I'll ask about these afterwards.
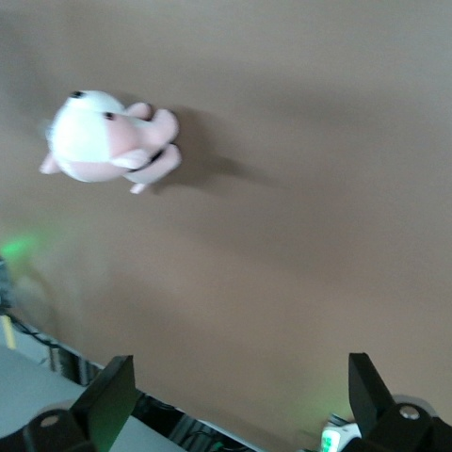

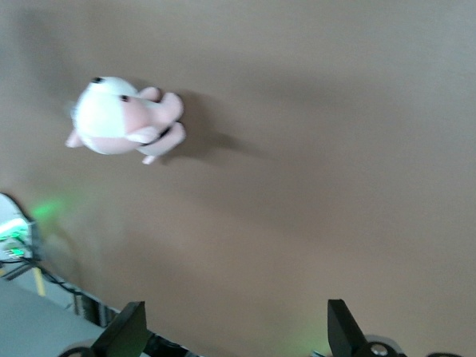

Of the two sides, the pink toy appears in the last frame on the left.
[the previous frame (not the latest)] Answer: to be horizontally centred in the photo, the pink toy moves right.
